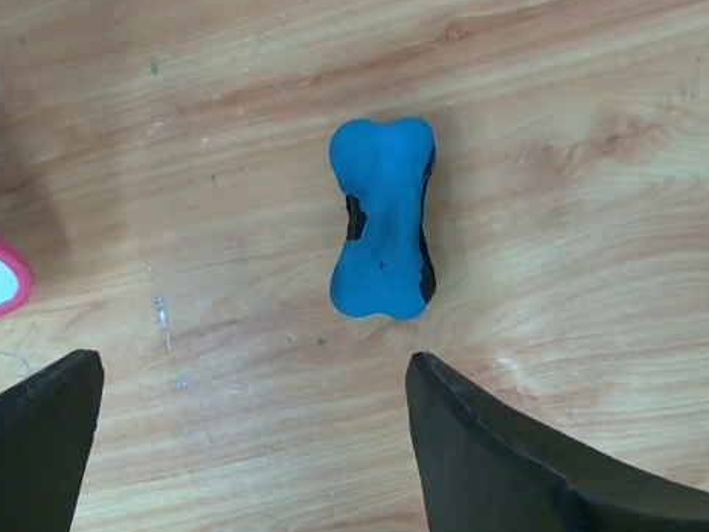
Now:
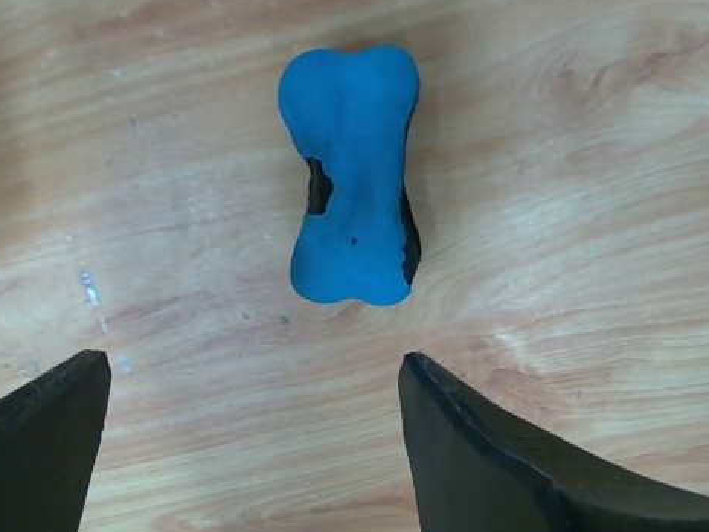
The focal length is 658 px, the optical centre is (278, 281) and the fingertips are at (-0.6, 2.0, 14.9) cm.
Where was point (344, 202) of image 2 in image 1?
[375, 231]
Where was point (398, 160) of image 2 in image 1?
[418, 201]
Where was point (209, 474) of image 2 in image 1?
[244, 487]
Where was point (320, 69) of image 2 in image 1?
[362, 132]
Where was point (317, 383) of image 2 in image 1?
[346, 400]
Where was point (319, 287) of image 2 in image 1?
[353, 303]
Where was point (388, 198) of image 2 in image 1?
[409, 229]
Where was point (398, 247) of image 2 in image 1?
[417, 269]
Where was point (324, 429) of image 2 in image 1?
[349, 443]
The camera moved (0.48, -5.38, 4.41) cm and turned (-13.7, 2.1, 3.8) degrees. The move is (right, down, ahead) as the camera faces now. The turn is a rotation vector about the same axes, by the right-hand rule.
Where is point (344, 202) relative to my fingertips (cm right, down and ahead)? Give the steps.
Same point in image 1: (375, 231)
Lens distortion: small
Without the rotation = (375, 231) rotated by (13.7, -2.1, -3.8) degrees = (346, 61)
Disparity in y = 61 − 202 = -141 px
Pixels from centre = 61 − 281 = -220 px
Depth = (focal length × move down − pixels from centre × move ahead) ÷ disparity = (658 × (-5.38) − (-220) × 4.41) ÷ (-141) = (-3540.04 − (-970.2)) ÷ (-141) = -2569.84 ÷ (-141) = 18.2 cm
Right of the camera = (x − centre x) × depth ÷ focal length = (344 − 278) × 18.2 ÷ 658 = 1.8 cm
Down from the camera = (y − centre y) × depth ÷ focal length = (202 − 281) × 18.2 ÷ 658 = -2.2 cm
From the fingertips = (right, down, depth) − fingertips = (1.8, -2.2, 18.2) − (-0.6, 2.0, 14.9) = (2.4, -4.2, 3.3) cm
Between the fingers? no
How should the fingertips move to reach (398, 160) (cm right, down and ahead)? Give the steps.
Same point in image 1: (418, 201)
Lens distortion: small
Without the rotation = (418, 201) rotated by (13.7, -2.1, -3.8) degrees = (389, 25)
Disparity in y = 25 − 160 = -135 px
Pixels from centre = 25 − 281 = -256 px
Depth = (focal length × move down − pixels from centre × move ahead) ÷ disparity = (658 × (-5.38) − (-256) × 4.41) ÷ (-135) = (-3540.04 − (-1128.96)) ÷ (-135) = -2411.08 ÷ (-135) = 17.9 cm
Right of the camera = (x − centre x) × depth ÷ focal length = (398 − 278) × 17.9 ÷ 658 = 3.3 cm
Down from the camera = (y − centre y) × depth ÷ focal length = (160 − 281) × 17.9 ÷ 658 = -3.3 cm
From the fingertips = (right, down, depth) − fingertips = (3.3, -3.3, 17.9) − (-0.6, 2.0, 14.9) = (3.9, -5.3, 3.0) cm
Between the fingers? no
